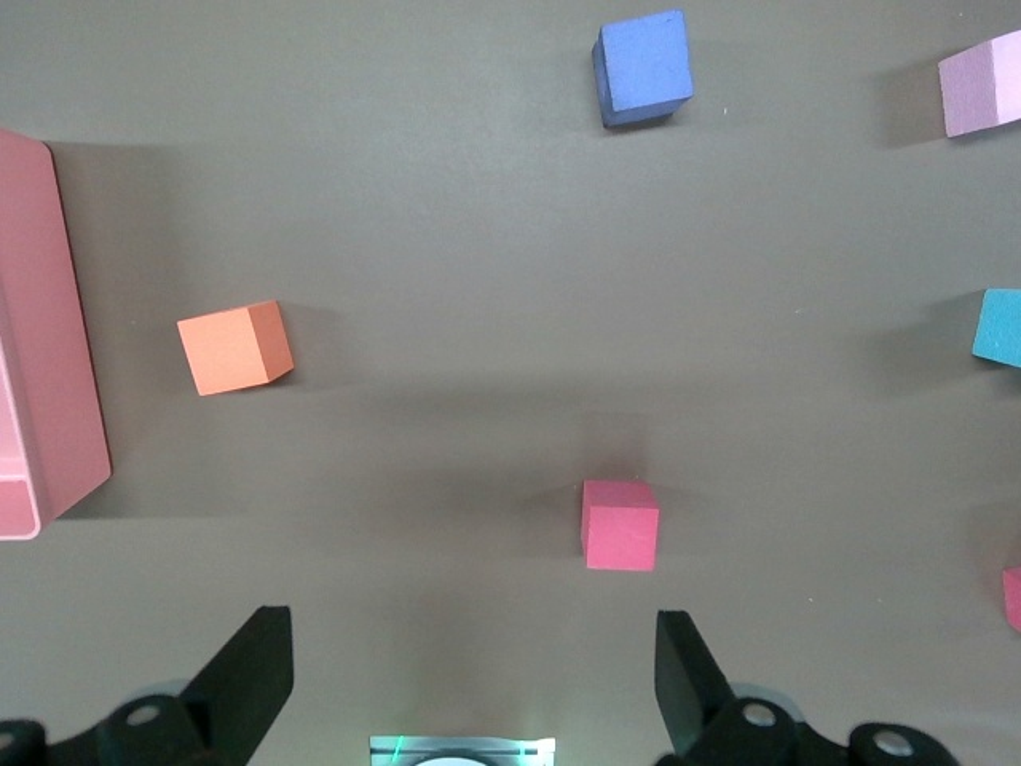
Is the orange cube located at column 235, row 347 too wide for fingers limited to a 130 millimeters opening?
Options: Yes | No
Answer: No
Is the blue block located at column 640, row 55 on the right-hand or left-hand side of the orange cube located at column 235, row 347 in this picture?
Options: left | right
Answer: right
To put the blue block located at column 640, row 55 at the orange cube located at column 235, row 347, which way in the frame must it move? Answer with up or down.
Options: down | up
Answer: down
